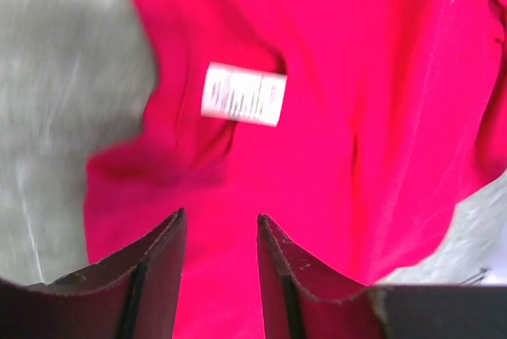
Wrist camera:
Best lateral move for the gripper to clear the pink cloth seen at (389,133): left.
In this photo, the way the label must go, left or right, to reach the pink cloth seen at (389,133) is right.
